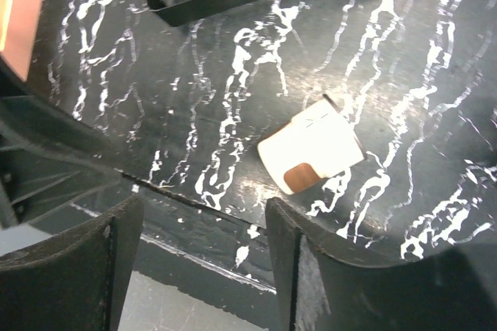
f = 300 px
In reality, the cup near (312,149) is eighty-eight millimetres wide.
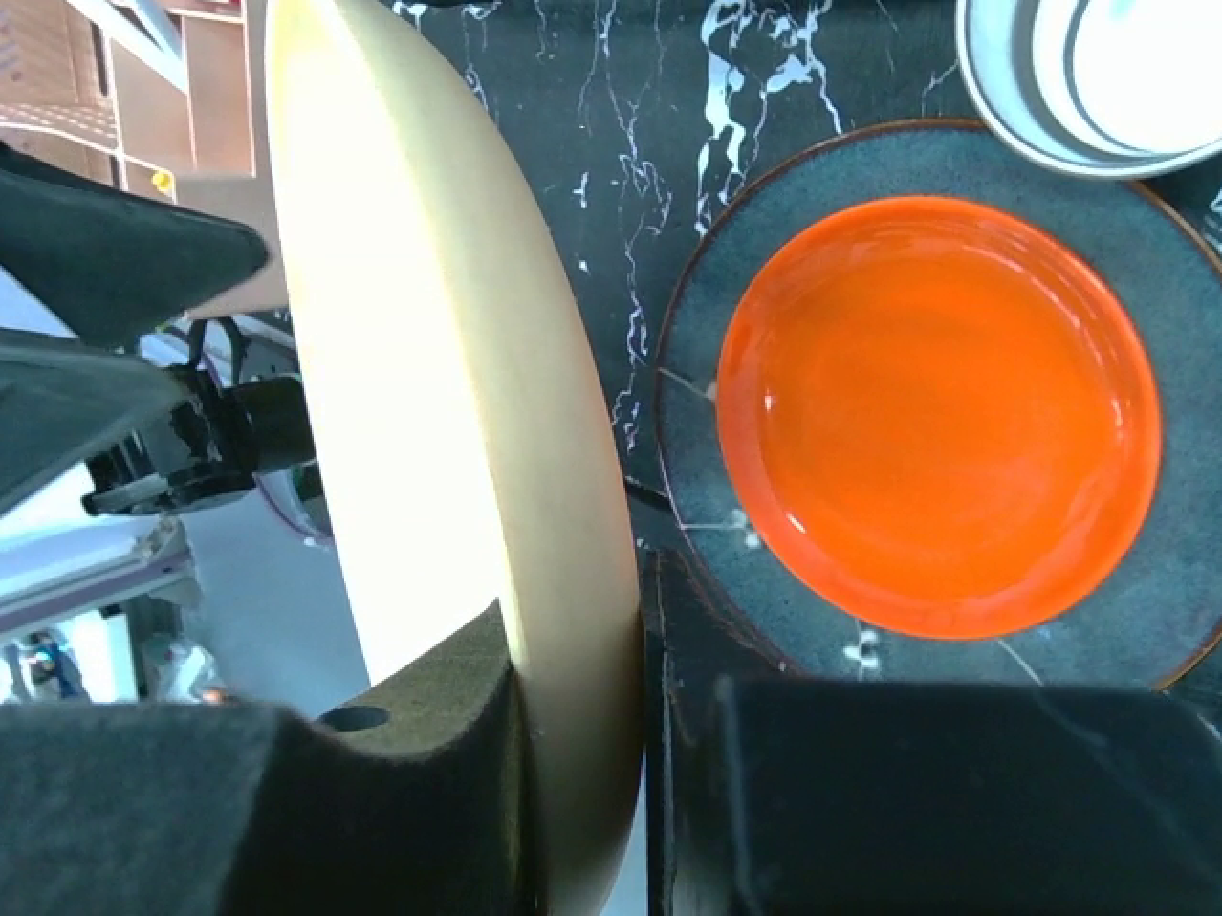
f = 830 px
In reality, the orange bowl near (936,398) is one hundred forty-seven millimetres wide.
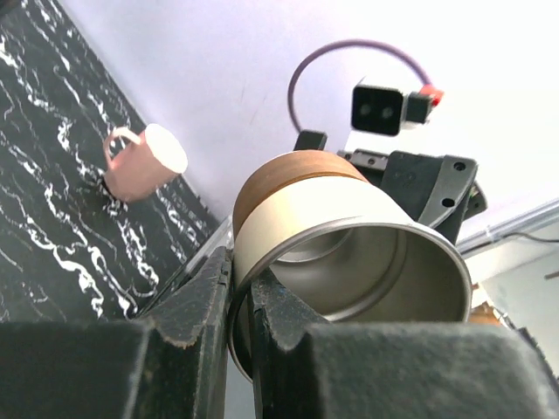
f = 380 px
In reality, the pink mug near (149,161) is one hundred seventeen millimetres wide.
